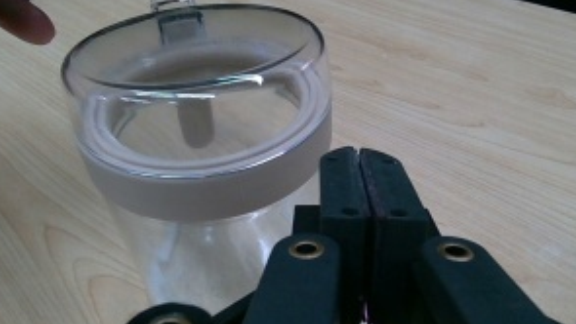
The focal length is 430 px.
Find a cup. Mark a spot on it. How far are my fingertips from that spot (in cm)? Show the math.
Where the fingertips would meet: pixel (355, 194), depth ≈ 11.2 cm
Cup: pixel (205, 53), depth ≈ 15.5 cm
Forward = object depth - fingertip depth = 15.5 - 11.2 = 4.3 cm
Right of the fingertips ≈ -5.1 cm
Down from the fingertips ≈ -4.9 cm
Total distance = sqrt(forward^2 + right^2 + down^2) = sqrt(4.3^2 + (-5.1)^2 + (-4.9)^2) = 8.3 cm
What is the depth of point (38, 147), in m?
0.261
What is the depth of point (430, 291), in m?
0.067
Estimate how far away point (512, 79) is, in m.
0.322
